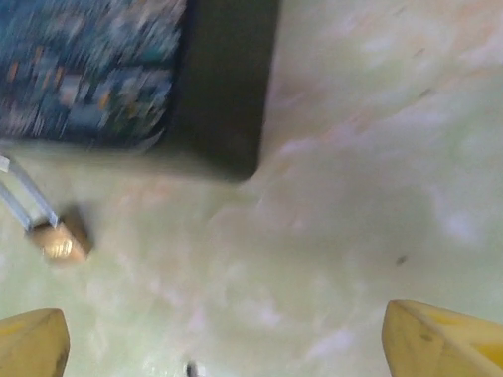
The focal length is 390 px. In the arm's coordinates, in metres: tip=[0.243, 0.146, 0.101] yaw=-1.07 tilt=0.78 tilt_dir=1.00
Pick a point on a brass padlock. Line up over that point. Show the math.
Brass padlock: at (63, 241)
Where the gripper would land: (310, 293)
Error right in the image: about -0.127 m
Error up in the image: about 0.027 m
Image right, in the arm's axes = (cos(yaw), sin(yaw)) = (cos(-1.07), sin(-1.07)) = (0.480, -0.877)
Image up, in the arm's axes = (-sin(yaw), cos(yaw)) = (0.877, 0.480)
Move = error right * image right + error up * image up = -0.127 * (0.480, -0.877) + 0.027 * (0.877, 0.480) = (-0.037, 0.124) m
New position = tip + move = (0.243, 0.146) + (-0.037, 0.124) = (0.206, 0.270) m
Distance to move = sqrt((-0.037)^2 + 0.124^2) = 0.129 m
Lined up before the move (within 0.02 m)? 0.129 >= 0.02, so no
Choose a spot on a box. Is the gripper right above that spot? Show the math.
Box: at (107, 44)
Where the gripper would land: (310, 293)
Error right in the image: about -0.041 m
Error up in the image: about 0.086 m
Image right, in the arm's axes = (cos(yaw), sin(yaw)) = (cos(-1.07), sin(-1.07)) = (0.480, -0.877)
Image up, in the arm's axes = (-sin(yaw), cos(yaw)) = (0.877, 0.480)
Move = error right * image right + error up * image up = -0.041 * (0.480, -0.877) + 0.086 * (0.877, 0.480) = (0.056, 0.077) m
New position = tip + move = (0.243, 0.146) + (0.056, 0.077) = (0.299, 0.223) m
Distance to move = sqrt(0.056^2 + 0.077^2) = 0.095 m
Lined up (within 0.02 m)? 0.095 >= 0.02, so no
